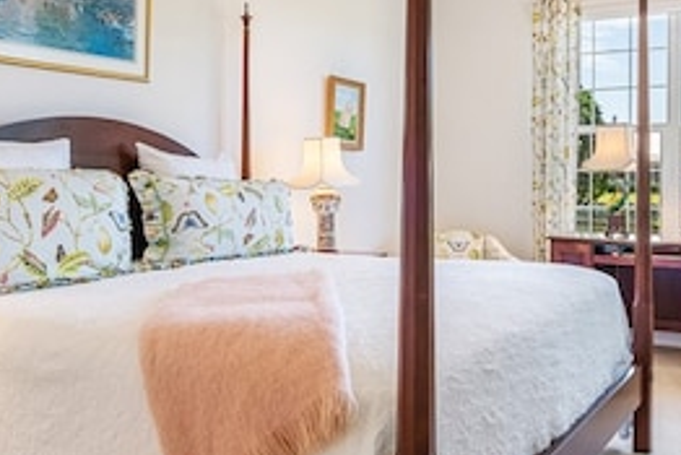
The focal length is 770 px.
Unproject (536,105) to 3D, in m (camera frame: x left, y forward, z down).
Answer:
(-1.42, 5.37, -0.88)

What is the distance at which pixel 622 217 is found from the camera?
5.19 metres

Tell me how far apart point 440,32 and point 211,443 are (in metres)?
4.76

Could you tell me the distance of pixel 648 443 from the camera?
3157 mm

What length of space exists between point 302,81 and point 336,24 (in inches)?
21.5

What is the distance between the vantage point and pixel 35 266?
2.55 m

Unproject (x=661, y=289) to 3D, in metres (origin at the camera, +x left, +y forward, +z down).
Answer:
(-2.17, 5.04, 0.42)

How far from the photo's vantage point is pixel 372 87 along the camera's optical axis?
5.30 m

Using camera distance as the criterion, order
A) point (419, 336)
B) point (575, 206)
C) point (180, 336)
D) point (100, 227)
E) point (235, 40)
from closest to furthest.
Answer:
point (419, 336) < point (180, 336) < point (100, 227) < point (235, 40) < point (575, 206)

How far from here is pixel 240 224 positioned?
3.40 meters

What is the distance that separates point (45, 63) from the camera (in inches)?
127

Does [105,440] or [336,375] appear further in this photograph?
[105,440]

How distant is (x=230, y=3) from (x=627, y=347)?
2643mm

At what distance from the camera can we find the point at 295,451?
153 centimetres

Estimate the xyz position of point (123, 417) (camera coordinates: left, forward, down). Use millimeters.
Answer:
(476, 1807, 419)

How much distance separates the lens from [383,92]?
5404mm

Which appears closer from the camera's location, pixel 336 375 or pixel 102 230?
pixel 336 375

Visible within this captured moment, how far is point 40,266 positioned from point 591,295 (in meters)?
1.87

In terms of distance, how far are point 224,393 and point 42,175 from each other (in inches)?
57.3

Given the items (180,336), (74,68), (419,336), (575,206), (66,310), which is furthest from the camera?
(575,206)

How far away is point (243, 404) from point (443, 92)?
182 inches

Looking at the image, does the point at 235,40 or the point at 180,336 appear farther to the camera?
the point at 235,40

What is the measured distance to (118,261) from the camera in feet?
9.47
